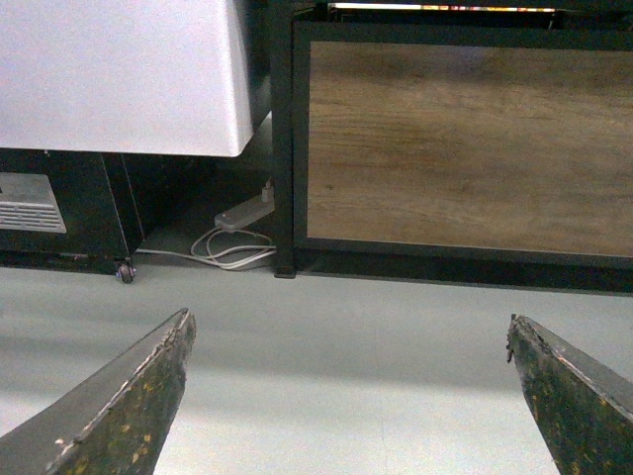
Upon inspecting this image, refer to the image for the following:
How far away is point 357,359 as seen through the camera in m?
0.755

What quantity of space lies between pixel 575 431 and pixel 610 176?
2.848ft

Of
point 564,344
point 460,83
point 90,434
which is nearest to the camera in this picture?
point 90,434

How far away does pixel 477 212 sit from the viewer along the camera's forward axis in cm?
81.5

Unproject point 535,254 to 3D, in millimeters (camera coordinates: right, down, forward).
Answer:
(481, 29, 860)

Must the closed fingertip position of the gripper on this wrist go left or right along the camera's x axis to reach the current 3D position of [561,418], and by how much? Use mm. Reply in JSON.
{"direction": "right", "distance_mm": 42}

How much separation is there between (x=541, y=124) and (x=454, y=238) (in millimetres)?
274

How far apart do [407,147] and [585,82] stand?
0.312 m

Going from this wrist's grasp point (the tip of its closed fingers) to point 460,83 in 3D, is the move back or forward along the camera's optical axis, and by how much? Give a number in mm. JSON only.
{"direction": "forward", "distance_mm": 583}

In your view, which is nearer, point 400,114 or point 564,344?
point 564,344

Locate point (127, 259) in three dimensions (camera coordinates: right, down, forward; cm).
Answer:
(-43.1, 4.2, 89.5)

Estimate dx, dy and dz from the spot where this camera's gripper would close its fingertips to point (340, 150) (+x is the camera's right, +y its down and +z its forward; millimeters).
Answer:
(39, -198, 670)

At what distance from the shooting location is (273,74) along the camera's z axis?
0.700m

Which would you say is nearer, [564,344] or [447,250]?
[564,344]

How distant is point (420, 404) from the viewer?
0.682 metres

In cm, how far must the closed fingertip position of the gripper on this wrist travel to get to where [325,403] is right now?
63.7

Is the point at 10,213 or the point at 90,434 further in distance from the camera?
the point at 10,213

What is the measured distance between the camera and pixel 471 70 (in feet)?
2.209

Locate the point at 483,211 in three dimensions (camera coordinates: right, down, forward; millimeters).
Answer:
(345, -62, 812)

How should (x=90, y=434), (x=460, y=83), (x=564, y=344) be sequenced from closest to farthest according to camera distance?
(x=90, y=434) < (x=564, y=344) < (x=460, y=83)

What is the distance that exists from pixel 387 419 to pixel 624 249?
0.635 metres

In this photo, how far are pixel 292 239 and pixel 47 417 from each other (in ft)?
2.721

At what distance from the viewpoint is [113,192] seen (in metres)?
0.820

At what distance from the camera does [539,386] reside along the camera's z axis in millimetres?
87

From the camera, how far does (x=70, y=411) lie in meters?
0.065

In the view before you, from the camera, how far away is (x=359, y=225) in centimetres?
85.6
